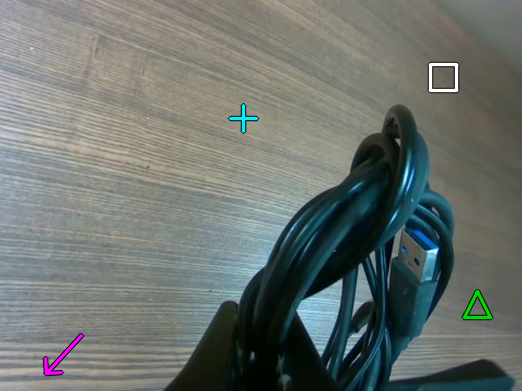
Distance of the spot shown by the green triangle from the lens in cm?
53.5 centimeters
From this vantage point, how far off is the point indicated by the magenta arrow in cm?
22.5 centimeters
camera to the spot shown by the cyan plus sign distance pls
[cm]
33.0 centimeters
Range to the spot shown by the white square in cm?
54.3 centimeters
